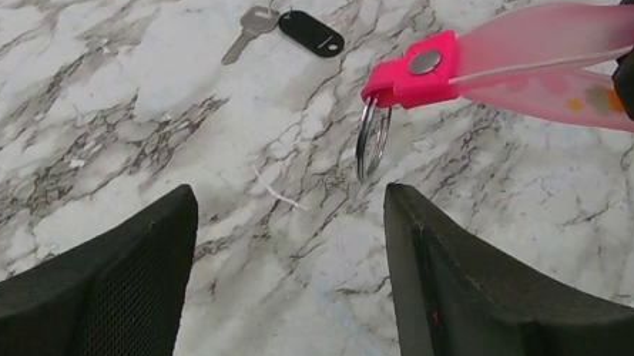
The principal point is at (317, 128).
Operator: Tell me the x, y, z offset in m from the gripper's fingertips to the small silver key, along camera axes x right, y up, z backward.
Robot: [-0.030, 0.089, -0.216]
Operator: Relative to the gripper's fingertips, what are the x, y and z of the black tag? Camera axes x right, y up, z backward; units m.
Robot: [0.011, 0.072, -0.198]
